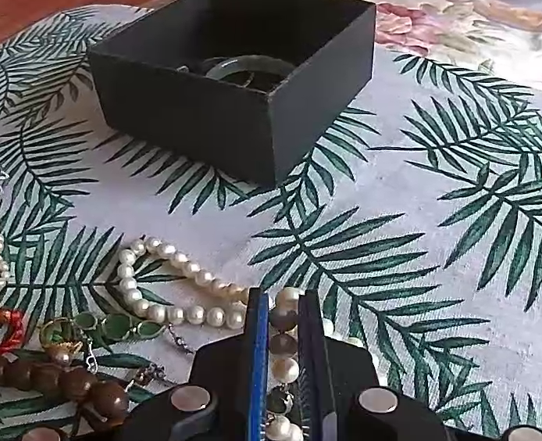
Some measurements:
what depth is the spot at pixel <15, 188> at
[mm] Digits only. 257
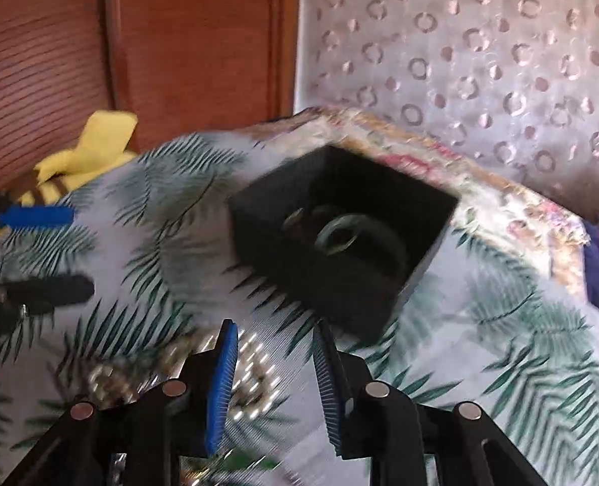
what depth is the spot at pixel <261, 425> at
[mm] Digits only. 142
